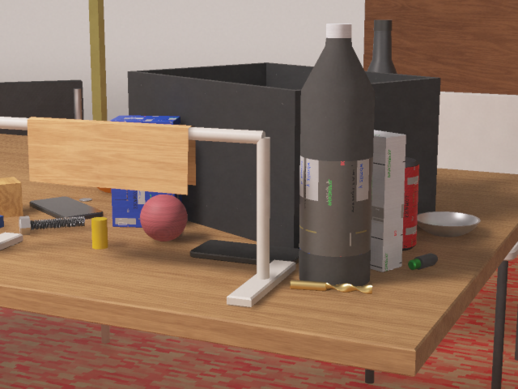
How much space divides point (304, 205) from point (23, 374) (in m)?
2.08

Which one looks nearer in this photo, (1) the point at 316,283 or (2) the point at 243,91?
(1) the point at 316,283

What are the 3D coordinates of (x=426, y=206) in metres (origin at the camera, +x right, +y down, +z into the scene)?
(0.257, 0.018, 1.488)

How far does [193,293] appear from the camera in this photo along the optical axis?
1.14 metres

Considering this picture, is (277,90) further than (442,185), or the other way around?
(442,185)

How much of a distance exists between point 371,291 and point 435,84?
0.45 m

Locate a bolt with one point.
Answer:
[48, 224]

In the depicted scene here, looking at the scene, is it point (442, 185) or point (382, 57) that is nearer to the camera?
point (382, 57)

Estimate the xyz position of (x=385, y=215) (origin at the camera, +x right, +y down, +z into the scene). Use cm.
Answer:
(15.9, 2.7, 121.2)

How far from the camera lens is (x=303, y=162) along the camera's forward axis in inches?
45.37

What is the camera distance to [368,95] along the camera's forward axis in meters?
1.12

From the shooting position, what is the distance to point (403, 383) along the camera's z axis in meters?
2.93

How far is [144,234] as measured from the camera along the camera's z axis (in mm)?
1412

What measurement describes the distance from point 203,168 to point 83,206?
235 millimetres

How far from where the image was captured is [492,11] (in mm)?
4992

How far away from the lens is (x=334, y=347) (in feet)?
3.28

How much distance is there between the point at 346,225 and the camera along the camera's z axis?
1143mm

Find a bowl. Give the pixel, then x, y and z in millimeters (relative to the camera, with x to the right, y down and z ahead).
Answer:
(447, 220), at (283, 38, 1455)

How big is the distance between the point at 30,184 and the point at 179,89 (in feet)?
1.48
